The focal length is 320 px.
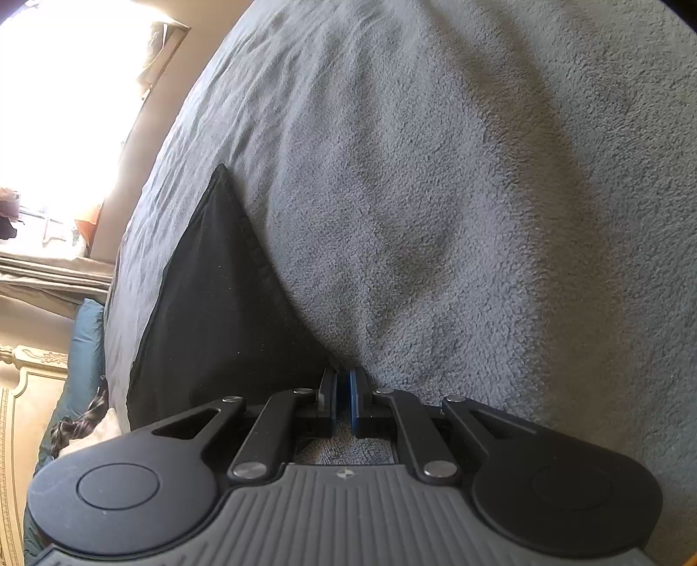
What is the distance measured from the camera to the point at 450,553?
1.38 inches

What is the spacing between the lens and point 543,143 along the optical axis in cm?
9.5

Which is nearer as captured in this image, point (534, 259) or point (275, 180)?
point (534, 259)

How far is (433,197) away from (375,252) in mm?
36

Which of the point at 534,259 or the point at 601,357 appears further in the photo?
the point at 534,259

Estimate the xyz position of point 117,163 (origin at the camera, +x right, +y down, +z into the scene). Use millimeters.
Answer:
(-1190, -706, 1280)

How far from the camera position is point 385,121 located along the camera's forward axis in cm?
15.3

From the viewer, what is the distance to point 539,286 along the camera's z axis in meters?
0.093

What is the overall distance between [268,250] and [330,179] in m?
0.064

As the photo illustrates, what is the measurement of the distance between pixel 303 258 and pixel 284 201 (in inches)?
2.04

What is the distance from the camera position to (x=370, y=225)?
0.149 m

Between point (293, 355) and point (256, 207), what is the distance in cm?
12.3

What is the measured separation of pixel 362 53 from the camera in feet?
0.582

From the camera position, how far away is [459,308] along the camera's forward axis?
0.114 metres

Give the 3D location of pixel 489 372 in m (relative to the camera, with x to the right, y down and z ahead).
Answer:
(0.048, 0.025, 0.101)

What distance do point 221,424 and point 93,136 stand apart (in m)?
2.235

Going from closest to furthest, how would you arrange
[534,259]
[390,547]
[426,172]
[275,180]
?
[390,547] → [534,259] → [426,172] → [275,180]

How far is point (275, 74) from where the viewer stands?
0.274 m

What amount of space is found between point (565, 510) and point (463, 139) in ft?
0.435

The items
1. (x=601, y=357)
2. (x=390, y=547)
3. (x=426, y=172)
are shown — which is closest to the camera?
(x=390, y=547)

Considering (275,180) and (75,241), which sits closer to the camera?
(275,180)

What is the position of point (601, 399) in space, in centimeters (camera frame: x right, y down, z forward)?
(7.7, 3.0, 7.2)

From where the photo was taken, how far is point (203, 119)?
17.80 inches
